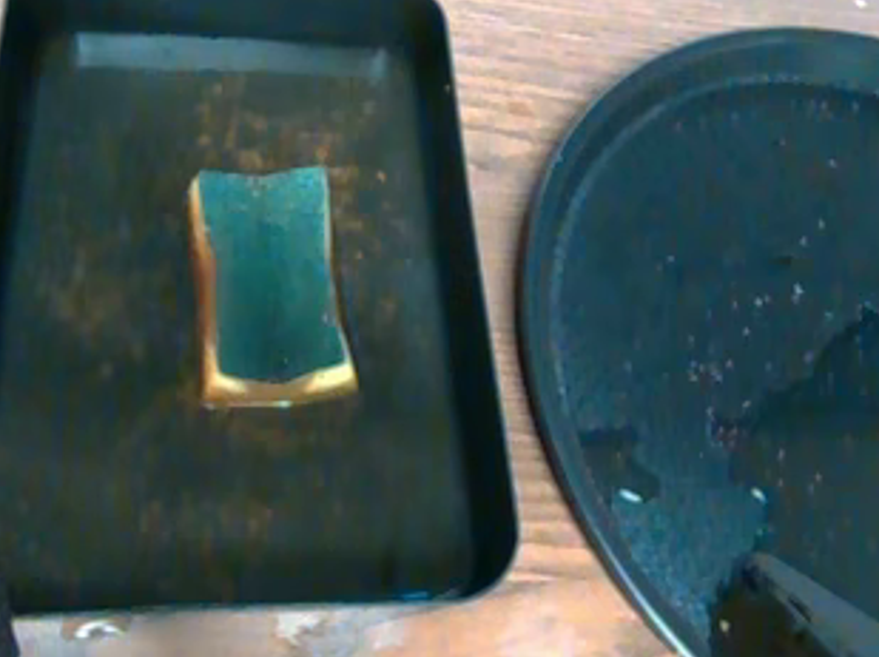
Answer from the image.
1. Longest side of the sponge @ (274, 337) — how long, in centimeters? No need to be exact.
around 9 centimeters
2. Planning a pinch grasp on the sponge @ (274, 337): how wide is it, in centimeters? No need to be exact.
roughly 5 centimeters
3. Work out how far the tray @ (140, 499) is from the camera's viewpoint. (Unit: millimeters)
The camera is 320 millimeters from the tray @ (140, 499).
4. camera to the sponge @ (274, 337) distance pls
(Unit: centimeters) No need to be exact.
33 centimeters.
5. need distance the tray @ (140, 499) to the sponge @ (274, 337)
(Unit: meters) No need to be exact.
Around 0.07 meters.
